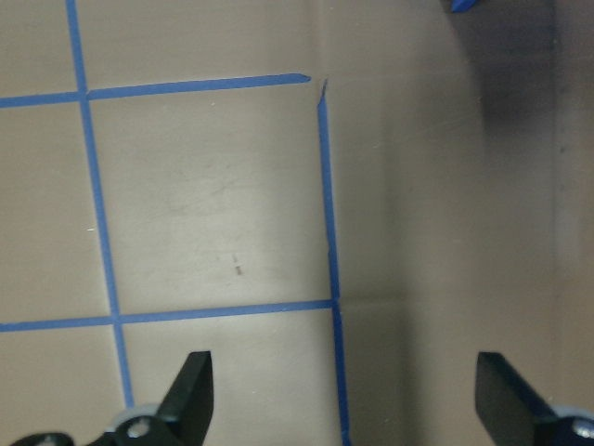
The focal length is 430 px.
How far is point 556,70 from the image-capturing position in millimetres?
433

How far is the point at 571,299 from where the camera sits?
0.464 metres

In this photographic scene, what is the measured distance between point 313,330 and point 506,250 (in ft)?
0.734

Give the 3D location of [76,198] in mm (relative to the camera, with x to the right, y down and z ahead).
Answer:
(-236, -26, 451)

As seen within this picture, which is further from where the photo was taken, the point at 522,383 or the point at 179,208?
the point at 179,208

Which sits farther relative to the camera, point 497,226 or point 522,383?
point 497,226

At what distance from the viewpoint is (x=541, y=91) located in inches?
17.15

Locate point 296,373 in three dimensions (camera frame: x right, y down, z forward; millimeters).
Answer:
(-5, 166, 476)

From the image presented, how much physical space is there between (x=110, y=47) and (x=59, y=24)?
0.055m

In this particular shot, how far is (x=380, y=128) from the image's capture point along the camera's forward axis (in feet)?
1.447

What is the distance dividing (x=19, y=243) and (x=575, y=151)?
594 millimetres

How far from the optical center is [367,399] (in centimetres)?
48.0

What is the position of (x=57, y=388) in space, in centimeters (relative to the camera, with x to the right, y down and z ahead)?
(-27.3, 18.5, 47.9)

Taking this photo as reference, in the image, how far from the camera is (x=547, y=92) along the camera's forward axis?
0.436 meters

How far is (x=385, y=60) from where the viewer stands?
432 mm

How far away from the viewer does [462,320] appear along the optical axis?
467 millimetres

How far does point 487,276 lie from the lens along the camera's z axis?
1.513 ft

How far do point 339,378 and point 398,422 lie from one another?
0.085 metres

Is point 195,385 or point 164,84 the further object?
point 164,84

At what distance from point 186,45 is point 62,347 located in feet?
1.153

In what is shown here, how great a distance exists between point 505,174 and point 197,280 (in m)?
0.344
